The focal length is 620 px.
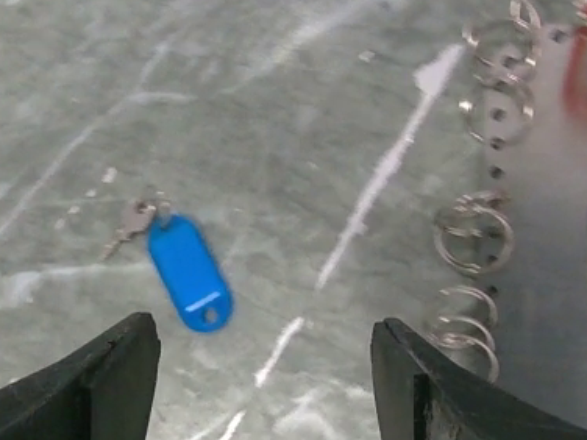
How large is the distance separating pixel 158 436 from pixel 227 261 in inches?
2.89

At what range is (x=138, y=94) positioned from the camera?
0.258 meters

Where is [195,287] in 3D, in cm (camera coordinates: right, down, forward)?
(-3.7, 2.6, 23.3)

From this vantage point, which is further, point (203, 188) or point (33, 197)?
point (33, 197)

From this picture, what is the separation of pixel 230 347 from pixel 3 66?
6.61 inches

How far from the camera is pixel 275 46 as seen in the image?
0.794ft

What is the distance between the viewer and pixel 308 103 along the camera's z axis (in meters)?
0.235

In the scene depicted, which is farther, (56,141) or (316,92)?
(56,141)

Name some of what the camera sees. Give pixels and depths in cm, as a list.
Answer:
- small blue-headed key (184, 273): 23.5 cm

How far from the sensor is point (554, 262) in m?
0.201

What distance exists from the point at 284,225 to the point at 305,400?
65 mm

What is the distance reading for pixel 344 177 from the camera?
8.92 inches

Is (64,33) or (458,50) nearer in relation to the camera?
(458,50)

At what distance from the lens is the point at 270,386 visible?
22.4 cm

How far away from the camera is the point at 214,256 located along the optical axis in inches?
9.34

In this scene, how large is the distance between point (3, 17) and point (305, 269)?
187 mm

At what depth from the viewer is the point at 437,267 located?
21.2 cm

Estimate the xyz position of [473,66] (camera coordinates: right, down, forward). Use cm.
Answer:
(6.3, -5.4, 21.8)
